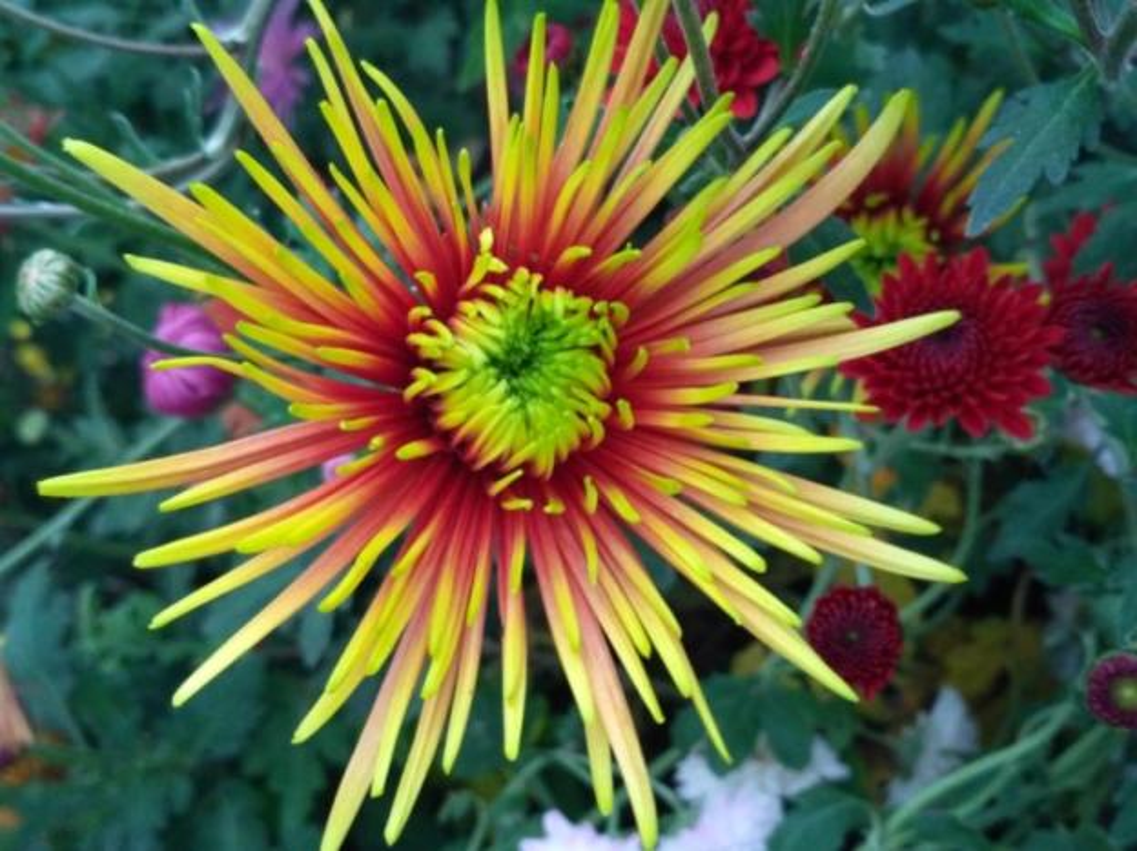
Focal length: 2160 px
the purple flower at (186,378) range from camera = 48.6 cm
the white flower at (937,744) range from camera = 52.5 cm
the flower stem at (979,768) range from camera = 45.4 cm
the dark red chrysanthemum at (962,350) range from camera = 40.6 cm
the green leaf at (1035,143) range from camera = 39.2 cm
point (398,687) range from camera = 37.8 cm
